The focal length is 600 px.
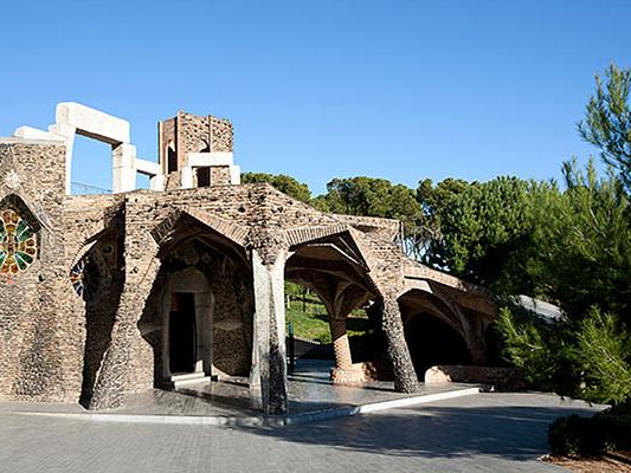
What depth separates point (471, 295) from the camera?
18.6 meters

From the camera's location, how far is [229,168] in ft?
68.9

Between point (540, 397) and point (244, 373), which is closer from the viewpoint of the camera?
point (540, 397)

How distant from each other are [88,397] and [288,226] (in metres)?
6.93

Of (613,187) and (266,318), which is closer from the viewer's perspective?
(613,187)

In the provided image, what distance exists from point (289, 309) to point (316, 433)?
30696mm

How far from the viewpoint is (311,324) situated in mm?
37974

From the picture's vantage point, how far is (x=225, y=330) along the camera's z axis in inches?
796

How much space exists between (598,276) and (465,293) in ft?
38.4

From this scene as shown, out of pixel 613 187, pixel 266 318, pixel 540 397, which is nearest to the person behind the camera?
pixel 613 187

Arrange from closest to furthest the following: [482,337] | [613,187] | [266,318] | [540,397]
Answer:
[613,187]
[266,318]
[540,397]
[482,337]

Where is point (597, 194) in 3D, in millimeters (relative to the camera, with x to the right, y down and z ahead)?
(3475, -518, 7369)

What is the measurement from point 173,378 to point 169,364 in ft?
7.02

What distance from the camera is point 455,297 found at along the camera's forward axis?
18996mm

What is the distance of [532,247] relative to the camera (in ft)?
28.6

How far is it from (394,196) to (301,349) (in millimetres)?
16343

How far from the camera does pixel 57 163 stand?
16334mm

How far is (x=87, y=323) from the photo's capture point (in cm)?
1639

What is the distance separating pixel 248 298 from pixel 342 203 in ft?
80.6

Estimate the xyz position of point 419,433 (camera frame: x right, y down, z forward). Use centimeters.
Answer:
(191, 361, 1099)

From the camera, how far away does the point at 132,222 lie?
48.0 ft

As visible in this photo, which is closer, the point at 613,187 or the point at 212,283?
the point at 613,187

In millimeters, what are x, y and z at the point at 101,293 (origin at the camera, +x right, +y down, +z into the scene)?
(-6018, 1613, 16948)
